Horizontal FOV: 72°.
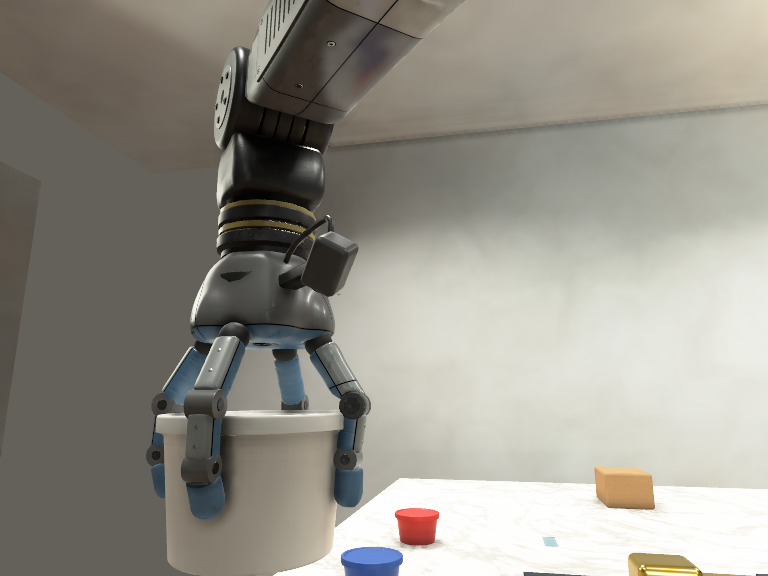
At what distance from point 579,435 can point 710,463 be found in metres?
0.578

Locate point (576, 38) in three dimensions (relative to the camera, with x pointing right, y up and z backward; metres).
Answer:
(0.815, 1.056, -2.244)

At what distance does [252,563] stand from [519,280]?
2.670 metres

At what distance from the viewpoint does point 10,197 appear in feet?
11.490

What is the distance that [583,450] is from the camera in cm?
256.8

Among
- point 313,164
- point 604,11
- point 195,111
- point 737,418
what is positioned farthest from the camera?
point 195,111

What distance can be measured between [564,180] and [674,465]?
59.46 inches

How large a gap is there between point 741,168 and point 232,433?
315.5cm

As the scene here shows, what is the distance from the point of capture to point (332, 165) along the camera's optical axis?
3169 mm

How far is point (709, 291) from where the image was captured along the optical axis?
2.601 m

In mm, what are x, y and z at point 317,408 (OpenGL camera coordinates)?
(-361, -654, -2879)

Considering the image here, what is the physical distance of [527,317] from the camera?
275.3cm

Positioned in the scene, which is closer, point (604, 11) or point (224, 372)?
point (224, 372)

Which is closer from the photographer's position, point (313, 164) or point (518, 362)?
point (313, 164)

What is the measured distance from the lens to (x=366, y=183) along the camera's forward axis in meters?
3.099

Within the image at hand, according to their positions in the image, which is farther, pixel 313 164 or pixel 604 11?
pixel 604 11

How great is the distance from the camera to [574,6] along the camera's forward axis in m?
2.064

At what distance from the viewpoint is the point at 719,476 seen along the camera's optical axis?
7.972 ft

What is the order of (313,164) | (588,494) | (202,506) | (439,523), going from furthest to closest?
(588,494), (439,523), (313,164), (202,506)

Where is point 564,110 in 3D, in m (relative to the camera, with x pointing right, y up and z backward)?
(0.952, 0.936, -2.796)

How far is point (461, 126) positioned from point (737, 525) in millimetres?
2300

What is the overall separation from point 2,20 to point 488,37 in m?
1.986

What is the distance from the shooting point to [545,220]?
9.315 ft
